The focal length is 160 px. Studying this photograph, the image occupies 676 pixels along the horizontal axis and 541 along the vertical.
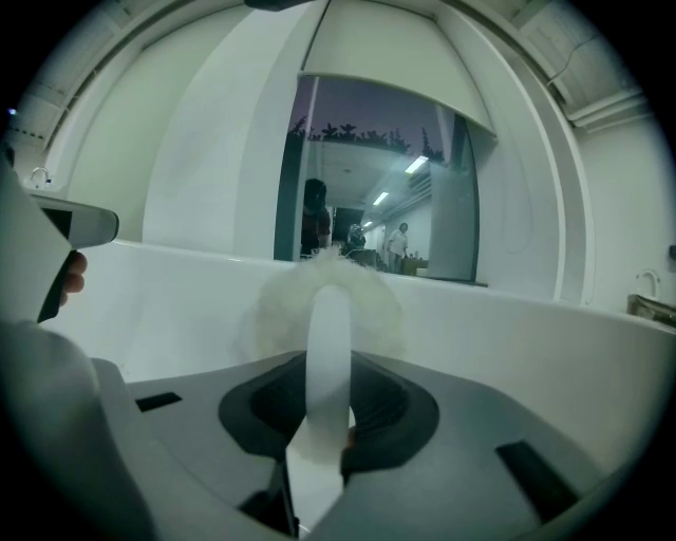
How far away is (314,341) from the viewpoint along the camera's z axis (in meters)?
0.10

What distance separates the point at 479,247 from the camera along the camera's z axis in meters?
0.62

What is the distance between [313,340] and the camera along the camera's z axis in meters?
0.10

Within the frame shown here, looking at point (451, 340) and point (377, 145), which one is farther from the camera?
point (377, 145)

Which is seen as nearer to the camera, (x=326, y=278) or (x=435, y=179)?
(x=326, y=278)

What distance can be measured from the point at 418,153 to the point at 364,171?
288 millimetres

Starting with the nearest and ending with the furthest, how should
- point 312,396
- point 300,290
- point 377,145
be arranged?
point 312,396 < point 300,290 < point 377,145

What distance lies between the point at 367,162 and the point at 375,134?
0.430 feet

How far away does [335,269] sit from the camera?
0.13 metres

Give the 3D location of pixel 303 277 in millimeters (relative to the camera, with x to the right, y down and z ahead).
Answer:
(-28, 4, 131)

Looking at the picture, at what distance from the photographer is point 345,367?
0.10 metres

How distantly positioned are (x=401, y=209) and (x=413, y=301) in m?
0.69

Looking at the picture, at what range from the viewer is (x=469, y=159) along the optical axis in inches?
22.91

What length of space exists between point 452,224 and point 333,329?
874 mm

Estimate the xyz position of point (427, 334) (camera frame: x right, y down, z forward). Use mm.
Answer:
(86, 59, 136)

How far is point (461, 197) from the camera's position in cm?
65.3

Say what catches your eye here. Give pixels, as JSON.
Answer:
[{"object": "glass window", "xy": [370, 180]}]

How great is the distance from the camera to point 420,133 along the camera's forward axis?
1.898 feet
